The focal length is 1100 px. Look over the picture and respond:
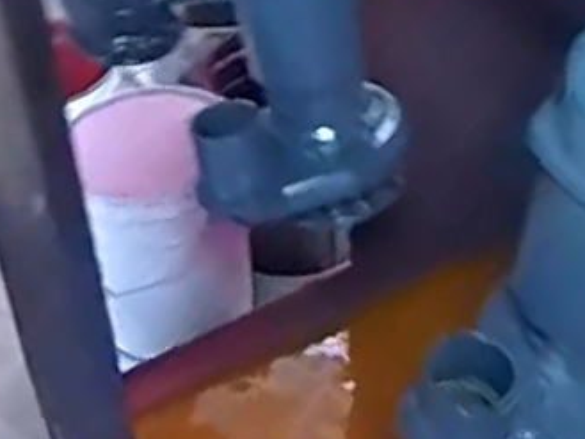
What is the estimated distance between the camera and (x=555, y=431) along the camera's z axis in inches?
34.42

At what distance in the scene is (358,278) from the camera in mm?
1742

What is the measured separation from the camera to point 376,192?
3.819ft

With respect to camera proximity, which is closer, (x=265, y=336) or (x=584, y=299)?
(x=584, y=299)

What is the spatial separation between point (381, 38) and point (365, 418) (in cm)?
65.2

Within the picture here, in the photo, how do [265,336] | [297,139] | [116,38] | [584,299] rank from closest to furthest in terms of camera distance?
[584,299], [297,139], [116,38], [265,336]

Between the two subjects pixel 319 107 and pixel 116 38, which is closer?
pixel 319 107

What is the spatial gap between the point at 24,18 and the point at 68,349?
49.8cm

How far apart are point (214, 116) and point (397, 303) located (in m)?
0.78

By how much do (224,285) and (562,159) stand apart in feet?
3.54

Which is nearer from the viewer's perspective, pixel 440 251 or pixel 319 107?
pixel 319 107

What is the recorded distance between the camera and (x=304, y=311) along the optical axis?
5.432 feet

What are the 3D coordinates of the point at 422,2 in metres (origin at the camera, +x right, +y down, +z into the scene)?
(0.202, -0.337, 1.706)

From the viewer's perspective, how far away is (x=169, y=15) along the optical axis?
57.72 inches

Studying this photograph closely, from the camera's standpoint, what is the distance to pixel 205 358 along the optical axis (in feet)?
5.37

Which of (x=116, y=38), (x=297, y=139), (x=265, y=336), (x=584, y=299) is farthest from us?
(x=265, y=336)

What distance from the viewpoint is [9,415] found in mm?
2165

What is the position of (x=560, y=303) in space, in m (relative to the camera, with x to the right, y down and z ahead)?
(0.221, 0.069, 0.903)

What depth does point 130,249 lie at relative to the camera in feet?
5.73

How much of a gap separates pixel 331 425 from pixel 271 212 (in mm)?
899

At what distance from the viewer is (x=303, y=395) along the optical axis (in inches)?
75.91

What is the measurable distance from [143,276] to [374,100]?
0.71m

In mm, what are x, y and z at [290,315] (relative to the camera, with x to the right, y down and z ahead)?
(-2, 145, 1674)
